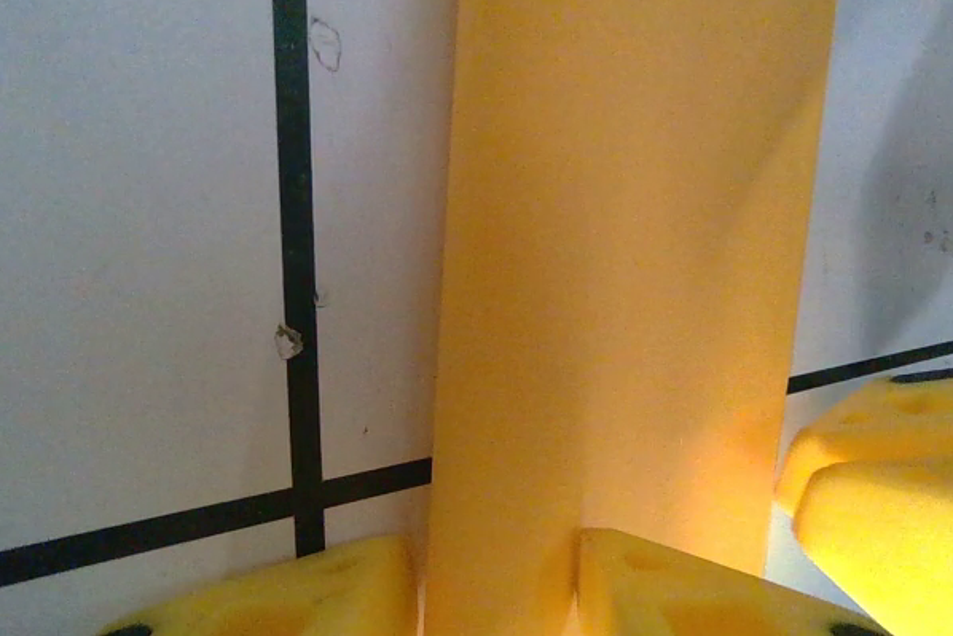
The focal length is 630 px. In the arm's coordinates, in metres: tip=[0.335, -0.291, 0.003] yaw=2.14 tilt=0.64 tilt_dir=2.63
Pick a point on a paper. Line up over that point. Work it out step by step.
Paper: pixel (636, 260)
Spot straight below the gripper: (473, 548)
Error right in the picture ~ 0.032 m
Error up in the picture ~ 0.042 m
Picture right, in the arm's axes = (cos(yaw), sin(yaw)) = (cos(2.14), sin(2.14)) = (-0.539, 0.842)
Picture up, in the arm's axes = (-sin(yaw), cos(yaw)) = (-0.842, -0.539)
Move = error right * picture right + error up * picture up = 0.032 * (-0.539, 0.842) + 0.042 * (-0.842, -0.539) = (-0.053, 0.004) m
Goal = tip + move = (0.335, -0.291) + (-0.053, 0.004) = (0.282, -0.287) m
Distance to move = sqrt((-0.053)**2 + 0.004**2) = 0.053 m
Lined up already (within 0.02 m)? 0.053 >= 0.02, so no
